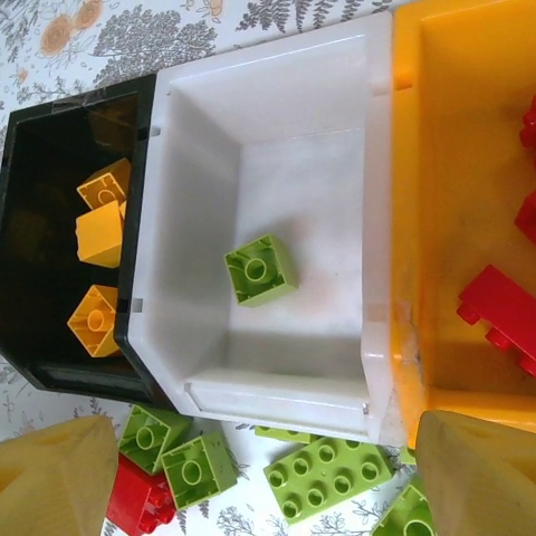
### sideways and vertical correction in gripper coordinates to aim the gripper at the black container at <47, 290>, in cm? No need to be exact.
14 cm to the left, 7 cm down

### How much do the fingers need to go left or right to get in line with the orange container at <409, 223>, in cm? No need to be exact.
5 cm to the right

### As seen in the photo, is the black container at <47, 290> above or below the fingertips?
above

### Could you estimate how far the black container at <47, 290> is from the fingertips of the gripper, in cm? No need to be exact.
25 cm

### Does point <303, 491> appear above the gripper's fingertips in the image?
no

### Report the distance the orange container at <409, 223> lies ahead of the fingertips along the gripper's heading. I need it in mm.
80 mm

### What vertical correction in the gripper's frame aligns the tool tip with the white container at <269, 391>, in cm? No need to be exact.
7 cm down

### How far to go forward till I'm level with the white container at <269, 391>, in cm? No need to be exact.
9 cm

